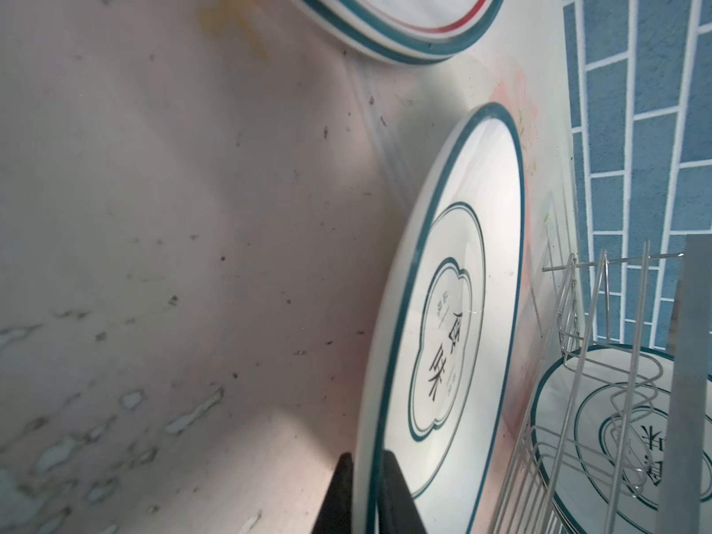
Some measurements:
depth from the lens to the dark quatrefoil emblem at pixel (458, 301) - 16 cm
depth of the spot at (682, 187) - 35 cm
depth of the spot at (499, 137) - 14 cm
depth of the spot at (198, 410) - 8 cm
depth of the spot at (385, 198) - 13 cm
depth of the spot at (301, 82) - 10 cm
